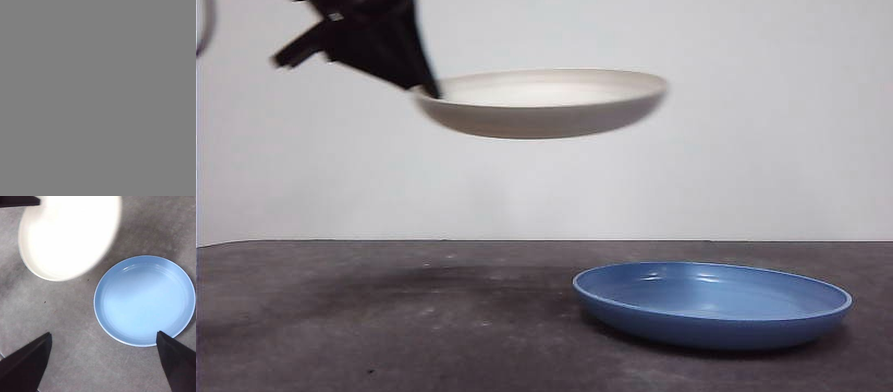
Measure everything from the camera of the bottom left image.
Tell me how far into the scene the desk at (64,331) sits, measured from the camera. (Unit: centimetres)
About 41.3 cm
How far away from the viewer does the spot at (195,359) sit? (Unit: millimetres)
About 83 mm
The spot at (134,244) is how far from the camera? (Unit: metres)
About 0.463 m
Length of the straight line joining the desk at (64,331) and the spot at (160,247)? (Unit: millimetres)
About 296 mm
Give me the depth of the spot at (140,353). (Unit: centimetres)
About 34.6 cm
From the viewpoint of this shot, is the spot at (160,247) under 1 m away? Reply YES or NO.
YES
